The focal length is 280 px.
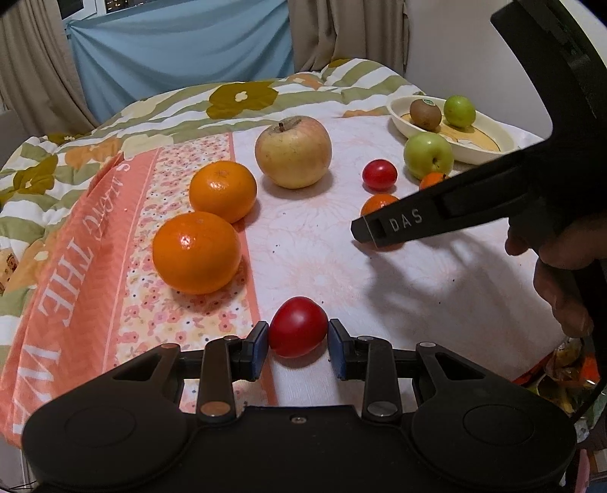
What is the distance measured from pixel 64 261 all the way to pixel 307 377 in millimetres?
195

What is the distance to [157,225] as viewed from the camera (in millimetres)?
247

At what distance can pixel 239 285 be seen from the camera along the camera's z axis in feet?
0.652

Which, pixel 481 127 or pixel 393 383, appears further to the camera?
pixel 481 127

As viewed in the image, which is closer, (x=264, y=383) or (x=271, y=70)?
(x=264, y=383)

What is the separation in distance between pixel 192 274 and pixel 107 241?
0.450 feet

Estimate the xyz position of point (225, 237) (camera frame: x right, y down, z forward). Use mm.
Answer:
(-47, -17, 179)

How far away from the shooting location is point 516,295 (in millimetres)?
175

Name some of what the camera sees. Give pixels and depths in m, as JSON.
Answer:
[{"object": "pale cloth", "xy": [323, 247], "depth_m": 0.218}]

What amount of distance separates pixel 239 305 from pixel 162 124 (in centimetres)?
94.3

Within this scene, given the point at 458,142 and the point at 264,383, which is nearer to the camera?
the point at 264,383

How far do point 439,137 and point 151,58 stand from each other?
1.509 m

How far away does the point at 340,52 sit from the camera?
105.0cm

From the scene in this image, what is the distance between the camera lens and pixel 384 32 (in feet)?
3.594

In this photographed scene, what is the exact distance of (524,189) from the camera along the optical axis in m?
0.071

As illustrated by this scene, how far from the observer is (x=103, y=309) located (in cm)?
18.1

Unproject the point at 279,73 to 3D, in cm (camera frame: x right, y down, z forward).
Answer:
(-10.7, -106.0, 131.7)

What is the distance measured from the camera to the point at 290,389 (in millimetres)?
150
